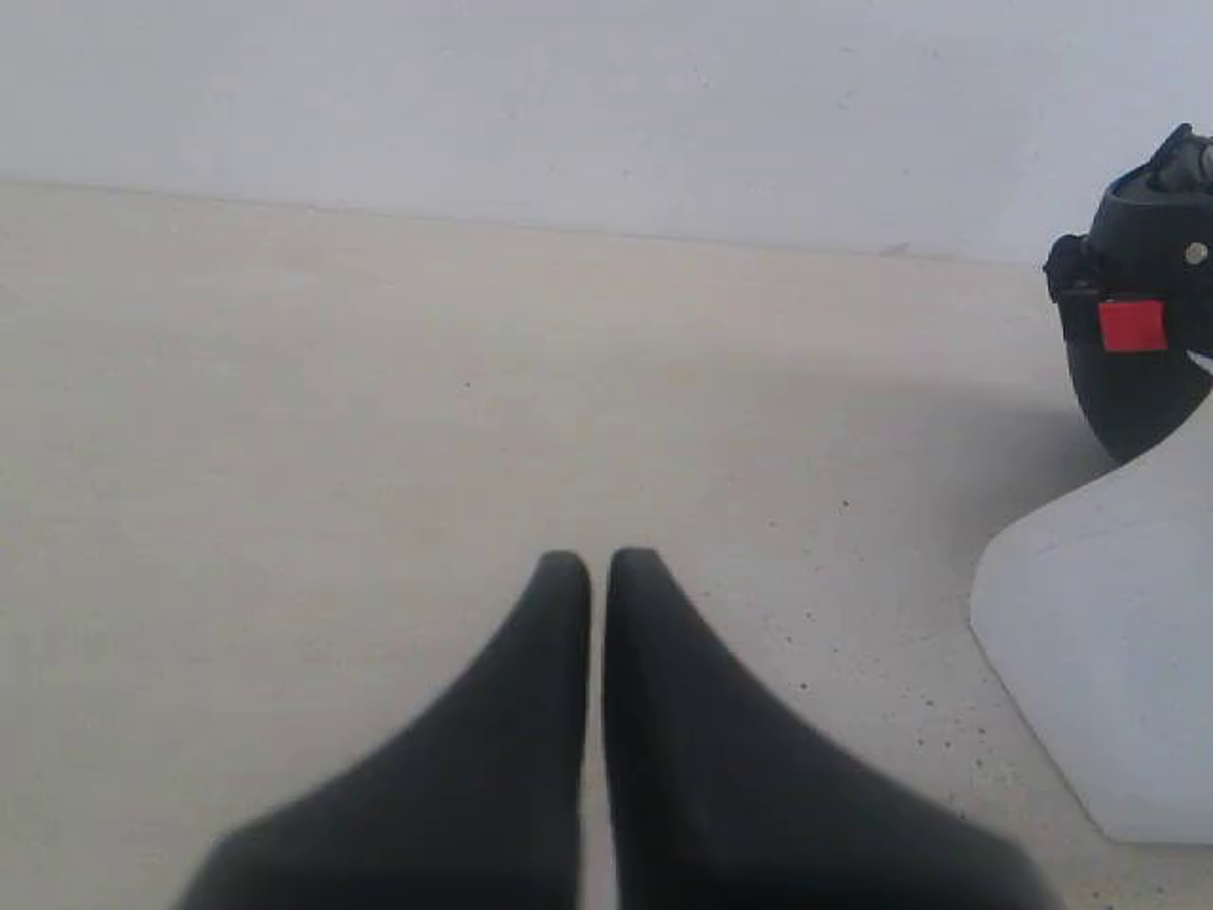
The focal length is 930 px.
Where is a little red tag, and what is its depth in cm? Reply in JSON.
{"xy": [1132, 325], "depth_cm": 38.2}
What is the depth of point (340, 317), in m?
0.538
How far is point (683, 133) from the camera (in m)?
0.652
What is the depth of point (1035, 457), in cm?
51.1
